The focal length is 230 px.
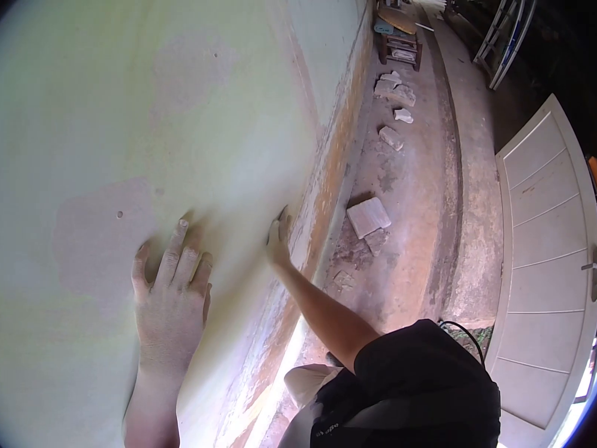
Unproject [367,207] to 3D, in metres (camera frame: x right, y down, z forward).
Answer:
(0.429, -0.104, 1.389)

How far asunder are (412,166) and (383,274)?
33.33 inches

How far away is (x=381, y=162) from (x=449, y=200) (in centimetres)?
60.9

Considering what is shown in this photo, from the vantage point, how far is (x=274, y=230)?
0.54 meters

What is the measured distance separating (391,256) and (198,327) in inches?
52.20

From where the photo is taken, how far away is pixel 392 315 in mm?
1259

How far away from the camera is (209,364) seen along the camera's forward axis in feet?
1.35

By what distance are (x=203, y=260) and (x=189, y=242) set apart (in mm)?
30

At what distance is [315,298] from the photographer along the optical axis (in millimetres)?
459

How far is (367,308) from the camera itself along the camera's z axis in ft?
4.27

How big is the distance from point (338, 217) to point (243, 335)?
1077mm

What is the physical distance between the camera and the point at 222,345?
0.46 metres

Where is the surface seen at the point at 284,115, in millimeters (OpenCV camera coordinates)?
(-27, -239, 466)

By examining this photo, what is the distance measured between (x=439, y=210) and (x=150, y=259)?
1.69 m

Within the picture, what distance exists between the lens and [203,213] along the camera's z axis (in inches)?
11.61

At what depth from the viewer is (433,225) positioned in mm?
1374

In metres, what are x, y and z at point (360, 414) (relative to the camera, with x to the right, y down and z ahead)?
(0.088, 0.251, 0.218)

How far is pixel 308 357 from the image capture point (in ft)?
4.12
